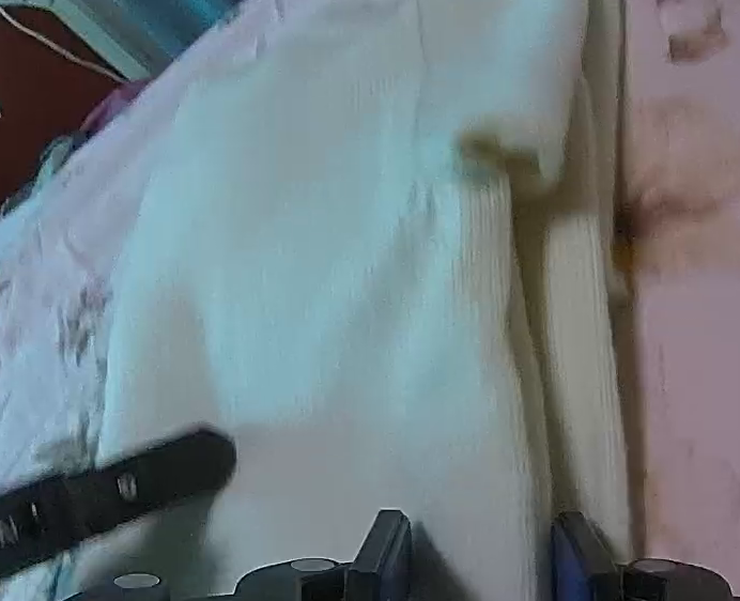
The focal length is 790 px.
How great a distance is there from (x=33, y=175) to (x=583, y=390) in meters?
2.061

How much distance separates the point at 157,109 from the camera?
540mm

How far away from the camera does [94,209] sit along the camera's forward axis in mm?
515

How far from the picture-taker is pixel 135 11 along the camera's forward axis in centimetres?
164.6

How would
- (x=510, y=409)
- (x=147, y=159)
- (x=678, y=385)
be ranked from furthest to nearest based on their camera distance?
(x=147, y=159), (x=678, y=385), (x=510, y=409)

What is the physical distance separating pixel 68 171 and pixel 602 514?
58.0 centimetres

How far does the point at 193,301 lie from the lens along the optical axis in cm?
23.3

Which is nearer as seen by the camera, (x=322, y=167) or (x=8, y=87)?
(x=322, y=167)

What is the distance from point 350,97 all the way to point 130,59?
171.1 cm

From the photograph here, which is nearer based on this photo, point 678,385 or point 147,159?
point 678,385

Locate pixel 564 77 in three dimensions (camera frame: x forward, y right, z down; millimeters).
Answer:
(206, 51, -61)

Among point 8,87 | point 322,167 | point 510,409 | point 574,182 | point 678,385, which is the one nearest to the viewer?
point 510,409

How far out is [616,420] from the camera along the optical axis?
0.154 m

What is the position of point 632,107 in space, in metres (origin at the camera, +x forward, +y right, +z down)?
(0.236, 0.081, -0.062)

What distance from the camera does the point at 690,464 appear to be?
0.155 metres

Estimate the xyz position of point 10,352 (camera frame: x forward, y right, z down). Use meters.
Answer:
(0.490, -0.240, 0.031)

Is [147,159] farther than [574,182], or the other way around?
[147,159]

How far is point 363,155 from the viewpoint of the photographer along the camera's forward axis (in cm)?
21.2

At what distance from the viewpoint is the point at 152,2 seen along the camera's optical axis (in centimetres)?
162.8

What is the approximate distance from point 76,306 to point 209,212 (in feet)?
0.767

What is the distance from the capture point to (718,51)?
0.730 ft

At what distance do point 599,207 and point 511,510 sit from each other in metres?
0.094

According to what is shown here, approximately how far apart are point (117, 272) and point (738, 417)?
357mm
